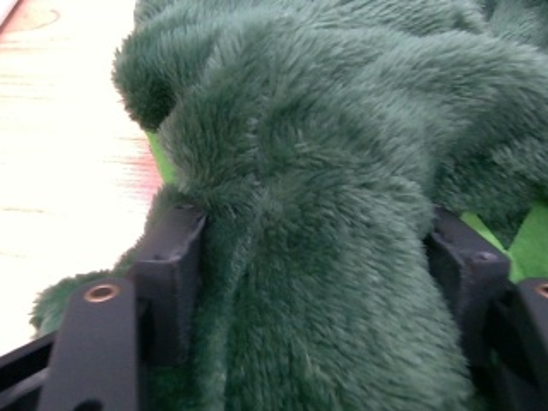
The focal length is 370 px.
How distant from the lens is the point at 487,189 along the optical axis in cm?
8.9

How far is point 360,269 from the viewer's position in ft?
0.229

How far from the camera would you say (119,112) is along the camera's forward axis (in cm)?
13.9

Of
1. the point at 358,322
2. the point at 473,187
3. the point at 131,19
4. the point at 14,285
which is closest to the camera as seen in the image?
the point at 358,322

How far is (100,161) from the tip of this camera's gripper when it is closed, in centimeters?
7.4

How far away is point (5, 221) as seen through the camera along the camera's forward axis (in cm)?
12.0

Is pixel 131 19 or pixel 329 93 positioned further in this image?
pixel 131 19

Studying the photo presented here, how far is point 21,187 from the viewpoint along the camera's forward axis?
12.5cm

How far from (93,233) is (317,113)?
3.20 inches

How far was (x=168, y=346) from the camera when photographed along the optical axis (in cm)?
6.7

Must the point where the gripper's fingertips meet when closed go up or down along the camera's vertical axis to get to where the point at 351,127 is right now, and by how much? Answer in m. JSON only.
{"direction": "up", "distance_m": 0.022}

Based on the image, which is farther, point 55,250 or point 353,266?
point 55,250

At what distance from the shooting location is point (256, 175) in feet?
0.271

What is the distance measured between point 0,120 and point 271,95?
118mm

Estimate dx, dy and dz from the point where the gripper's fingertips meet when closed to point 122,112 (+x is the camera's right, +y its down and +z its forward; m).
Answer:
(-0.065, -0.041, 0.026)

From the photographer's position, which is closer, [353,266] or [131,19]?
[353,266]

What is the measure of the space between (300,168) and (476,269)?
0.038m

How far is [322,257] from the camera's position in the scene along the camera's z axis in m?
0.072

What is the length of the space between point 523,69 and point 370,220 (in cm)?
4.7

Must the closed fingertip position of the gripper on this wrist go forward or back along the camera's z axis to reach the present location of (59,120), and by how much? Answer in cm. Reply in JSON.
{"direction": "forward", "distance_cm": 2.6}

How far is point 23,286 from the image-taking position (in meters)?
0.110

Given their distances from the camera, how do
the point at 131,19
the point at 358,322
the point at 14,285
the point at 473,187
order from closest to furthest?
1. the point at 358,322
2. the point at 473,187
3. the point at 14,285
4. the point at 131,19

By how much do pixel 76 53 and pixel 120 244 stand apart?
92mm

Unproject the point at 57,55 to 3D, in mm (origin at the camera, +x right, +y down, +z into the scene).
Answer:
(-90, -63, 154)

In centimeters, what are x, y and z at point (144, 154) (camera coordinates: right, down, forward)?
(-4.5, -1.8, 13.0)

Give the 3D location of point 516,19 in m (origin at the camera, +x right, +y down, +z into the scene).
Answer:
(0.070, -0.054, 0.107)
